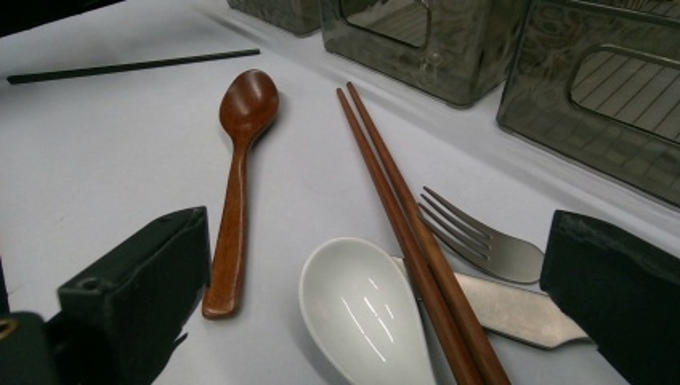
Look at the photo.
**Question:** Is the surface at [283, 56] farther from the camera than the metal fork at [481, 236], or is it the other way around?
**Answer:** the surface at [283, 56]

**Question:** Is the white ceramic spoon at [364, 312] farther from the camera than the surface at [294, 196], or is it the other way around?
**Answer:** the surface at [294, 196]

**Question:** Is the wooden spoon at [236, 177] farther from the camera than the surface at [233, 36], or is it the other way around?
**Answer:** the surface at [233, 36]

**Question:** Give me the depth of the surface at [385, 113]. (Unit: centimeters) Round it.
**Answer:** 24 cm

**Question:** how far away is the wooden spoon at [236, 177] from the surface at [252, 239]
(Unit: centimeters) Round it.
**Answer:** 4 cm

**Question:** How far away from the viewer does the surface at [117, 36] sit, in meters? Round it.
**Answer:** 0.39 m

